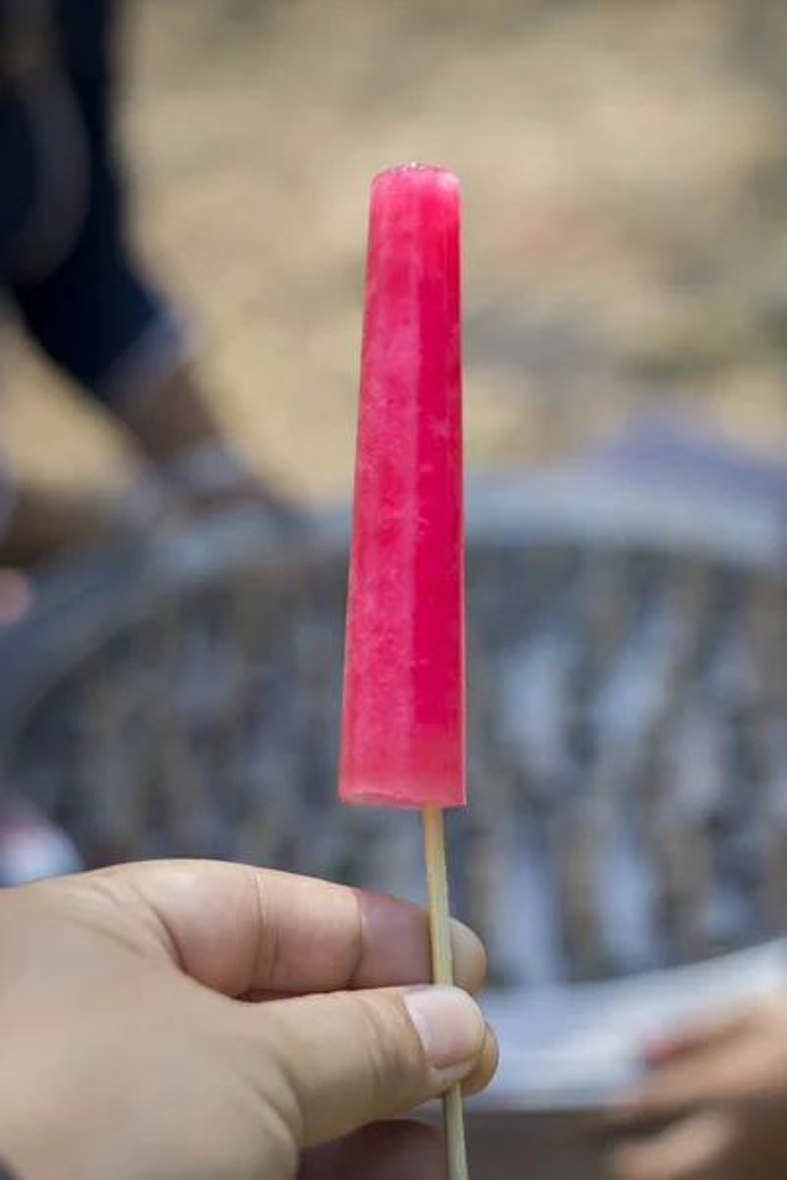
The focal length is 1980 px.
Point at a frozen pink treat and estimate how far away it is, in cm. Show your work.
Pixel: (410, 508)
Opposite edges: (404, 803), (416, 166)
Size in the image = √((416 − 404)² + (803 − 166)²) = 637 px
True size ≈ 11.5 cm
Distance from the camera = focal length × true size ÷ size in the image = 1980 × 11.5 ÷ 637 = 35.7 cm
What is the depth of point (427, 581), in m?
0.355
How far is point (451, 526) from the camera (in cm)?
35.8
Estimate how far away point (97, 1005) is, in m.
0.323
